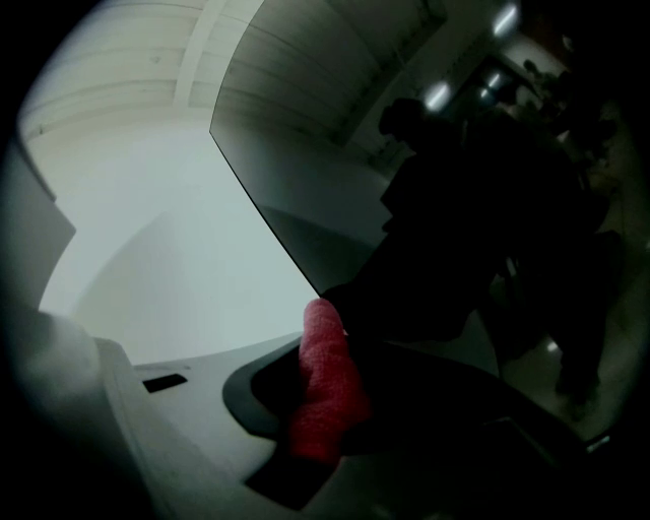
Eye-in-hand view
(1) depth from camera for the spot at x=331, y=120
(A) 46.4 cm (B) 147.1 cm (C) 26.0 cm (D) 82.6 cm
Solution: (B)
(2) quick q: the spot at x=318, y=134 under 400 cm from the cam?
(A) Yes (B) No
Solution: (A)
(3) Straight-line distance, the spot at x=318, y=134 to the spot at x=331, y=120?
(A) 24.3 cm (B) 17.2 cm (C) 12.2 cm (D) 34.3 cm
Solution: (A)
